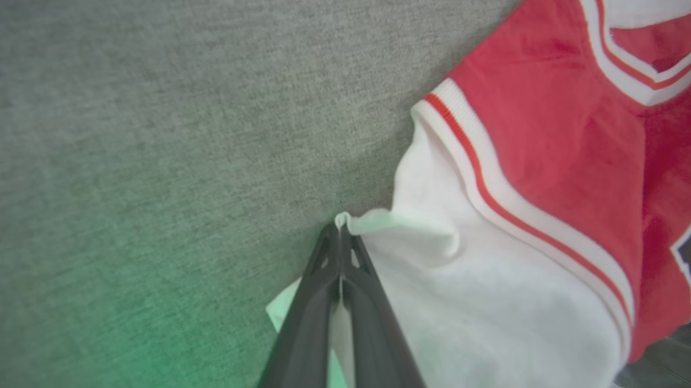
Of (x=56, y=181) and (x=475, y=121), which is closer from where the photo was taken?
(x=56, y=181)

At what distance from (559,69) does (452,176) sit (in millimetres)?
67

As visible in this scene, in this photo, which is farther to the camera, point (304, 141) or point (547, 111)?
point (547, 111)

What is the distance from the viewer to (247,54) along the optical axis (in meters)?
0.08

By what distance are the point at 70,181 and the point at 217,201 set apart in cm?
3.4

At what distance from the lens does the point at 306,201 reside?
0.09 meters

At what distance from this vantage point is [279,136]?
0.265ft

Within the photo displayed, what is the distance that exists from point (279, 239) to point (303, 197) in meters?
0.01

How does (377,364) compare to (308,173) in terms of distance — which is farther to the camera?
(308,173)

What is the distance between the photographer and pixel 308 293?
69 millimetres

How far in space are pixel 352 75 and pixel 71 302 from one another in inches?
3.99

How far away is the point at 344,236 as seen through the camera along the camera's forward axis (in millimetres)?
87

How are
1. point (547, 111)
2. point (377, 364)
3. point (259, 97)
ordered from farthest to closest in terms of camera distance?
point (547, 111) → point (259, 97) → point (377, 364)

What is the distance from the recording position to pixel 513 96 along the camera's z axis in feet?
0.33

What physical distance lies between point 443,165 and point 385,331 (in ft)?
0.20

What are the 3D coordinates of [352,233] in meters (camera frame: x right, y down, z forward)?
(0.002, 0.013, 0.090)

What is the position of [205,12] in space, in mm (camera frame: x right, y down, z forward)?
(-37, -48, 71)

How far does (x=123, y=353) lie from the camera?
0.07 m

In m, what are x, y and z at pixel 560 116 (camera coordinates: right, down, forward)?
(0.089, -0.032, 0.111)

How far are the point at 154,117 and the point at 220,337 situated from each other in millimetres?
66

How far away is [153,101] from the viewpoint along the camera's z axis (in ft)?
0.23

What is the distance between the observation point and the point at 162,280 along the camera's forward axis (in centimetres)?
7.3

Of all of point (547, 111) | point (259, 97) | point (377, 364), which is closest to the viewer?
point (377, 364)
